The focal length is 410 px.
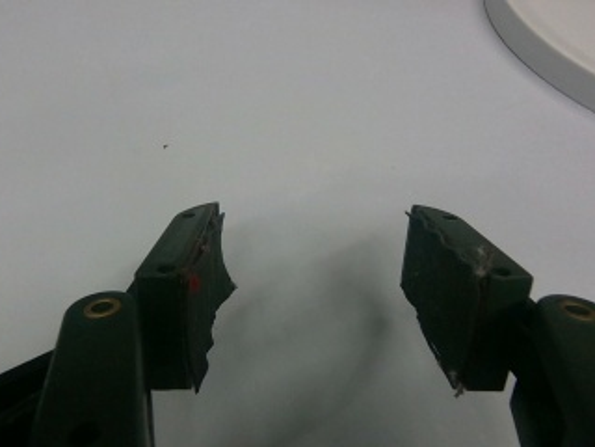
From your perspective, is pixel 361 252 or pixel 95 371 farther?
pixel 361 252

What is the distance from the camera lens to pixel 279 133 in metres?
0.158

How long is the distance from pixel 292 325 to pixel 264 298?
0.011 meters

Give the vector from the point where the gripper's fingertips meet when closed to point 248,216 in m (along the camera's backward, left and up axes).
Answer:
(-0.024, 0.021, 0.004)

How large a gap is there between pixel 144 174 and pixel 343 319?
0.088 meters

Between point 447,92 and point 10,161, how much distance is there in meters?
0.177

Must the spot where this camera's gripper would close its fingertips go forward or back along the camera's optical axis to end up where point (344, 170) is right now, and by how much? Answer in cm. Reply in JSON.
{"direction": "forward", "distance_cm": 3.6}

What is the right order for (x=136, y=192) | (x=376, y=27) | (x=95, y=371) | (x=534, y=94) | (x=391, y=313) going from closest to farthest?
(x=95, y=371), (x=391, y=313), (x=136, y=192), (x=534, y=94), (x=376, y=27)

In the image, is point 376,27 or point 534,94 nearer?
point 534,94

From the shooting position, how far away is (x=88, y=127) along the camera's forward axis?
15.8 centimetres

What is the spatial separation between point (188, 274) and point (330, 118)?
0.111 m

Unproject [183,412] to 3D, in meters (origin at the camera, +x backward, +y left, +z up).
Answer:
(-0.103, 0.030, -0.049)

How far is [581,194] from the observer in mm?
144

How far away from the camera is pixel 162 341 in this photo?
0.231 feet

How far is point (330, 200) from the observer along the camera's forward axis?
0.141 meters

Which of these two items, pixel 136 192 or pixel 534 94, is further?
pixel 534 94

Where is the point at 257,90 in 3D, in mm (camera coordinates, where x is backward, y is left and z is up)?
(-172, 17, 57)

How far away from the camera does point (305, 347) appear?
0.370ft

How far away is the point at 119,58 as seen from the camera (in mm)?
182

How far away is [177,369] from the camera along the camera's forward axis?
0.072 meters

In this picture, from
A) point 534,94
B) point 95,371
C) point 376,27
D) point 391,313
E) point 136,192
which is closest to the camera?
point 95,371

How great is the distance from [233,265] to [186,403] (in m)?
0.041

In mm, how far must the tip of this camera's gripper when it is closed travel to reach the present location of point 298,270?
19

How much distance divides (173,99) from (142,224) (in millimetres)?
62

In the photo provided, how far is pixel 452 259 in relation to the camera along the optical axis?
79mm

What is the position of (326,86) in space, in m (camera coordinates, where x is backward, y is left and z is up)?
(-0.174, -0.012, 0.059)

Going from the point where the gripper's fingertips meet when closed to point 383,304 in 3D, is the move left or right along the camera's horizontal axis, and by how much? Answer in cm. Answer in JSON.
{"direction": "right", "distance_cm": 2.1}
